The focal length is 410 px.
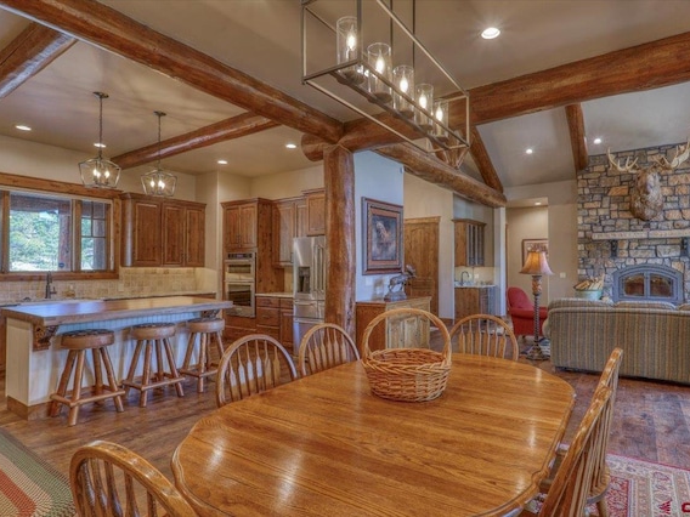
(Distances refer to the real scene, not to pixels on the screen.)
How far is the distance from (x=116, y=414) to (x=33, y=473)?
1.02 m

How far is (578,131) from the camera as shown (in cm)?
665

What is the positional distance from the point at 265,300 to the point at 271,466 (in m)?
5.18

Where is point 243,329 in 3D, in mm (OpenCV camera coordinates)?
(-1611, 1128, 6502)

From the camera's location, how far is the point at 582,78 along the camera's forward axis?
3260 millimetres

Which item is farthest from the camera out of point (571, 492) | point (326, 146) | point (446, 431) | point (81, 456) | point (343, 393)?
point (326, 146)

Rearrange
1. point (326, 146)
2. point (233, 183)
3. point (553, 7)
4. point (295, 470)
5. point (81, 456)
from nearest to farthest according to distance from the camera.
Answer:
1. point (81, 456)
2. point (295, 470)
3. point (553, 7)
4. point (326, 146)
5. point (233, 183)

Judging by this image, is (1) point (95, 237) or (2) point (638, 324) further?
(1) point (95, 237)

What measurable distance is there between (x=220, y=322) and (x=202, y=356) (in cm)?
39

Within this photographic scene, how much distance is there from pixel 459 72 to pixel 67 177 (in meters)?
5.41

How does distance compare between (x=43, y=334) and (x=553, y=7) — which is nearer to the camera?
(x=553, y=7)

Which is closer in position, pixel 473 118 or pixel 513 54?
pixel 513 54

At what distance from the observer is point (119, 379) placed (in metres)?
4.05

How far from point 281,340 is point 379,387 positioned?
4.56 metres

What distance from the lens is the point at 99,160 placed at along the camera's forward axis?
403 cm

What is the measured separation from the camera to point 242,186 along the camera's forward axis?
7366mm

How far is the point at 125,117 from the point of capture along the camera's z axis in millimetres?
4592

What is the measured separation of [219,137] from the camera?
4907 mm

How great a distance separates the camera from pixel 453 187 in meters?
7.24

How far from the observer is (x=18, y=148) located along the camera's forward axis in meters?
5.32

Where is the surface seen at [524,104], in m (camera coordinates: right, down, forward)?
(1.55, -1.33, 3.54)

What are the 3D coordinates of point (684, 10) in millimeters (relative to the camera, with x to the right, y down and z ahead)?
(2204, -1613, 2641)

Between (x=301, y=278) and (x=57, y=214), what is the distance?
3.55 m
